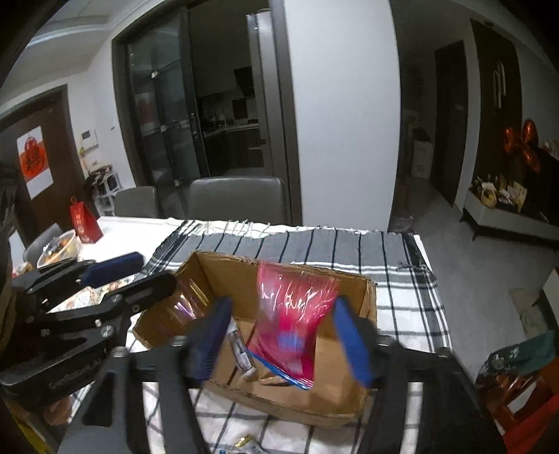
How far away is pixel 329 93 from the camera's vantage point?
941 millimetres

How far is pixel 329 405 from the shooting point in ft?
0.71

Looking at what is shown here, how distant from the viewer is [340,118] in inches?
39.94

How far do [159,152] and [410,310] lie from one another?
2.00m

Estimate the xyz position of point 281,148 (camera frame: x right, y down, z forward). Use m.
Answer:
(-0.008, -0.598, 1.321)

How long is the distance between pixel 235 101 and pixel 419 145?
305.5 cm

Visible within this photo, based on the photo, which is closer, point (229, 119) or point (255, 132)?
point (255, 132)

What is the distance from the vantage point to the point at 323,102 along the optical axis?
98.2 cm

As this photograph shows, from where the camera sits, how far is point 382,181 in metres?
1.16

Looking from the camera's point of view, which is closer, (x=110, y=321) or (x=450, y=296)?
(x=110, y=321)

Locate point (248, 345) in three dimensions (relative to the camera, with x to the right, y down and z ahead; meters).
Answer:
(-0.052, 0.161, 0.299)

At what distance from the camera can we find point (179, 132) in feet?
4.58

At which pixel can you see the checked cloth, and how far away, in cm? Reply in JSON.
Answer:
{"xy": [401, 258], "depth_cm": 43.9}

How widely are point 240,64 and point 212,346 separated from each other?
12.342ft

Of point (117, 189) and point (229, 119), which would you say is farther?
point (229, 119)

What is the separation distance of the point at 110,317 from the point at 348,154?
1.26 m

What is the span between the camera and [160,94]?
1.21 metres

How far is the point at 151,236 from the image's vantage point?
63.0 cm
